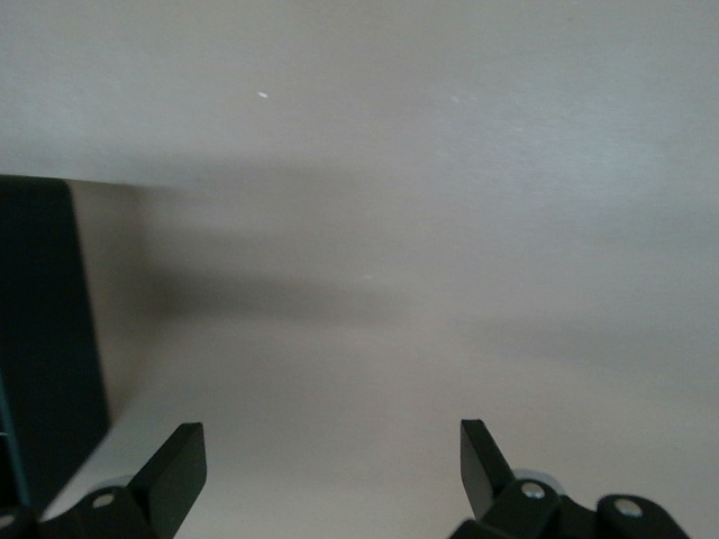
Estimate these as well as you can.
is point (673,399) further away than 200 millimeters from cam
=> yep
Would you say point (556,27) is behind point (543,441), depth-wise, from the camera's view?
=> nope
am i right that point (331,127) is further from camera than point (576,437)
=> nope
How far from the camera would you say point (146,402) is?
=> The depth is 360 millimeters.
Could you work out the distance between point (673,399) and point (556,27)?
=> About 291 millimeters apart.
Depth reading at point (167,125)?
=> 305 millimeters from the camera.
